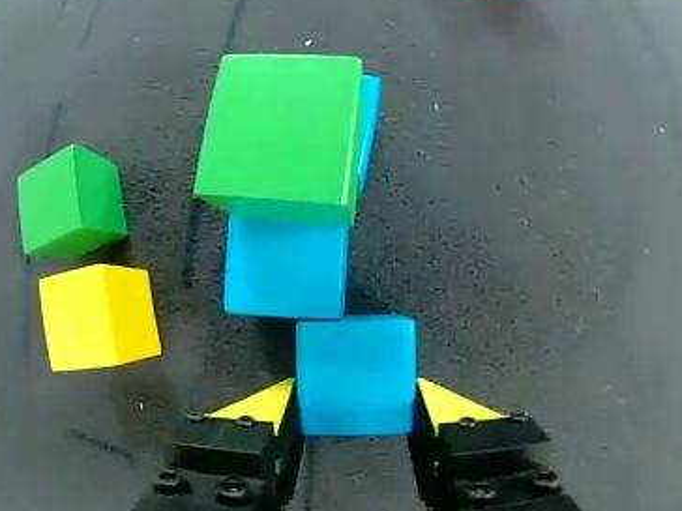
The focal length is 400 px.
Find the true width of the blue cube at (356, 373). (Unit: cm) 3.1 cm
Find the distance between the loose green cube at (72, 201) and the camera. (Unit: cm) 10.0 cm
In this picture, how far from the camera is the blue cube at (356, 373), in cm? 9.8 cm
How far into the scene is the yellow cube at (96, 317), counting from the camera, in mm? 96 mm
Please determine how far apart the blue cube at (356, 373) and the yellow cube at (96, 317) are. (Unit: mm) 77 mm
